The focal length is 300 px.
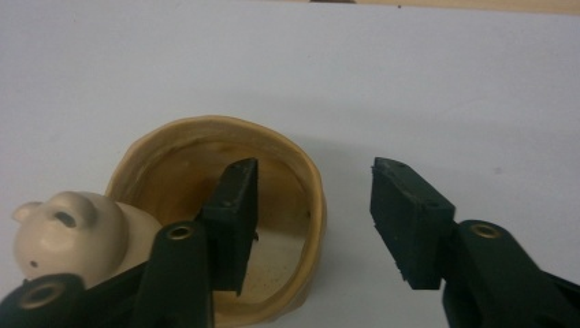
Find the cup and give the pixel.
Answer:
(205, 144)

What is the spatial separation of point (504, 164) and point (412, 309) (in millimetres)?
95

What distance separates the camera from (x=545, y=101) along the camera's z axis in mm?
175

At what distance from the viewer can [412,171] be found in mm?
95

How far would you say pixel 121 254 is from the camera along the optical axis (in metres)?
0.072

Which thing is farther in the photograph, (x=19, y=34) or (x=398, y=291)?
(x=19, y=34)

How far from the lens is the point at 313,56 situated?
0.209 metres

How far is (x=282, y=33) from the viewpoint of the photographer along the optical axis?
22.0 centimetres

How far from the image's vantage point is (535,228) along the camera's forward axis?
15.1 cm

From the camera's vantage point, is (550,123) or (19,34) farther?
(19,34)

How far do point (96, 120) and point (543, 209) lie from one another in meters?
0.283

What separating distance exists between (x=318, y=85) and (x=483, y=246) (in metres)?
0.154

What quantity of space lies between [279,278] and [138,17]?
0.240 m

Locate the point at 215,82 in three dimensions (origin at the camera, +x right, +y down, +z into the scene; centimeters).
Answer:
(-5.2, -5.8, 21.2)

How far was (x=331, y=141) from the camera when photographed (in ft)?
0.599

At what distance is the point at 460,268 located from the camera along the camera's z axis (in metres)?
0.065

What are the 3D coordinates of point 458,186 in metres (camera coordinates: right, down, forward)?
(0.094, 0.012, 0.163)

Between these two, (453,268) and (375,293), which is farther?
(375,293)
